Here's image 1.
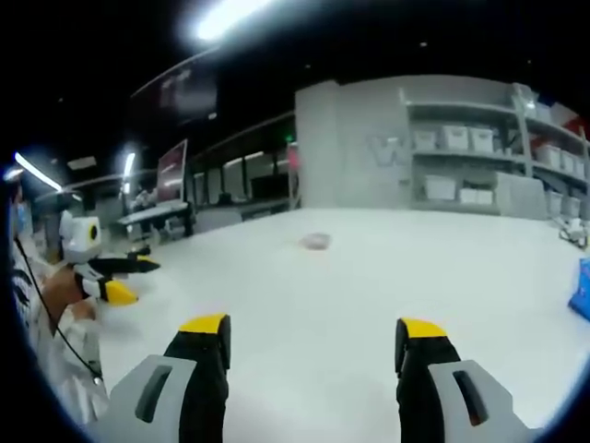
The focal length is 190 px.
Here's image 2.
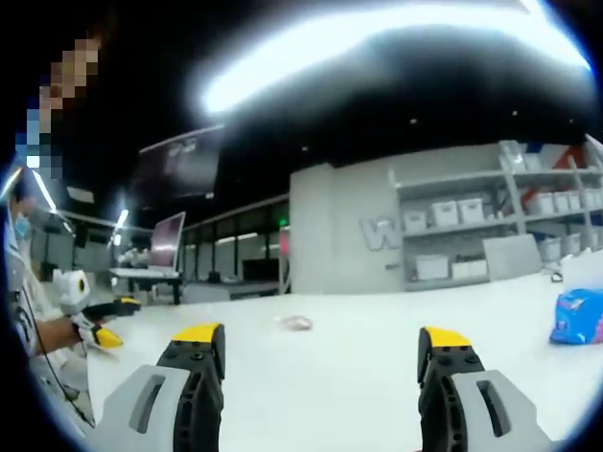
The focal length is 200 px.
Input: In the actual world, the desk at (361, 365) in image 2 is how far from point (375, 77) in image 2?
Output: 2.718 m
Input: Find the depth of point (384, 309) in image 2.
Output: 0.641 m
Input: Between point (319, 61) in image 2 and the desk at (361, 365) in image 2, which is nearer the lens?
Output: The desk at (361, 365) in image 2
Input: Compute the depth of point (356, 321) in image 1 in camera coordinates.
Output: 0.197 m
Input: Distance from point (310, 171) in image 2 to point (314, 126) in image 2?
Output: 0.959 m
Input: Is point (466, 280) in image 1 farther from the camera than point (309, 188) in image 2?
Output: No
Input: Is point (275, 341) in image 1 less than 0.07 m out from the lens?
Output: No
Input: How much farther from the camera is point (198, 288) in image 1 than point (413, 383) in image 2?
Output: 0.127 m
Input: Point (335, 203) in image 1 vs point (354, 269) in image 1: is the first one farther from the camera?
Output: Yes
